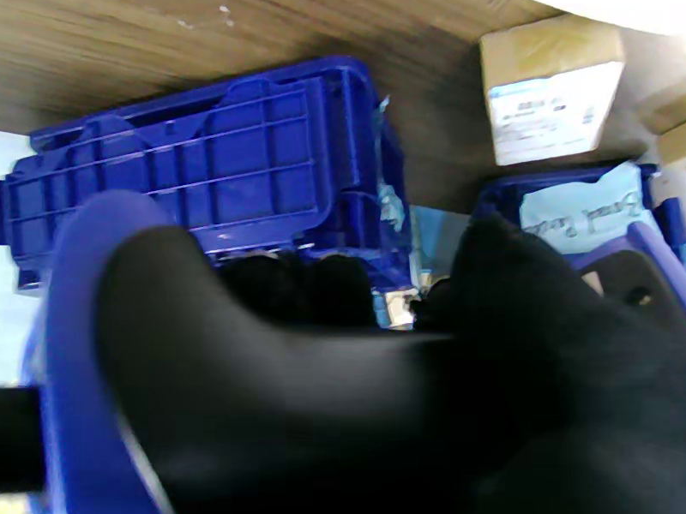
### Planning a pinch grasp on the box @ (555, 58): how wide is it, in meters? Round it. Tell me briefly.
The box @ (555, 58) is roughly 0.08 m across.

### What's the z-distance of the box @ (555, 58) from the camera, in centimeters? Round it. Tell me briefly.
Relative to the camera, the box @ (555, 58) sits at a depth of 29 cm.

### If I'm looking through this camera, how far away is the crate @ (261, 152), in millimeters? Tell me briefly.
The crate @ (261, 152) lies at roughly 282 mm from the camera.

